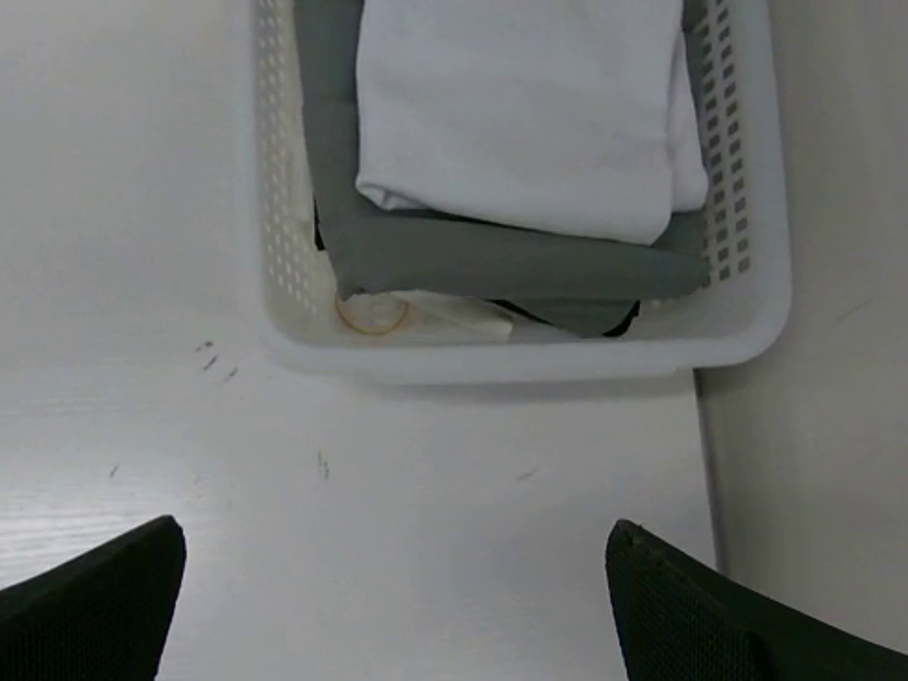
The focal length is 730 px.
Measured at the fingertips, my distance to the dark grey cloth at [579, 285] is 24.0 cm.
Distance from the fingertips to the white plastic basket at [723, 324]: 27.1 cm.
